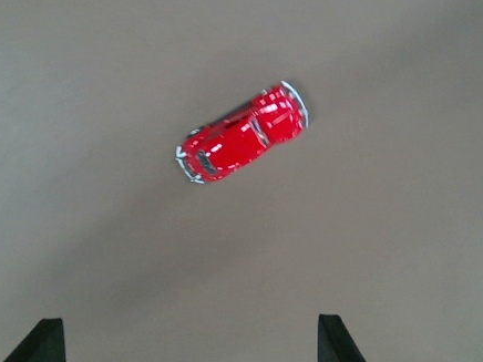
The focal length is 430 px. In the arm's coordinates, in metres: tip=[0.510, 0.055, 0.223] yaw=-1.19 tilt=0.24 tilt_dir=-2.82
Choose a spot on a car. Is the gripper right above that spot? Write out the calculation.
Car: at (242, 132)
Going straight down, the gripper lands at: (210, 160)
Error right in the image ≈ 0.025 m
Error up in the image ≈ 0.023 m
Image right, in the arm's axes = (cos(yaw), sin(yaw)) = (cos(-1.19), sin(-1.19)) = (0.372, -0.928)
Image up, in the arm's axes = (-sin(yaw), cos(yaw)) = (0.928, 0.372)
Move = error right * image right + error up * image up = 0.025 * (0.372, -0.928) + 0.023 * (0.928, 0.372) = (0.031, -0.015) m
Goal = tip + move = (0.510, 0.055) + (0.031, -0.015) = (0.541, 0.040) m
Distance to move = sqrt(0.031^2 + (-0.015)^2) = 0.034 m
Lined up (within 0.02 m)? 0.034 >= 0.02, so no
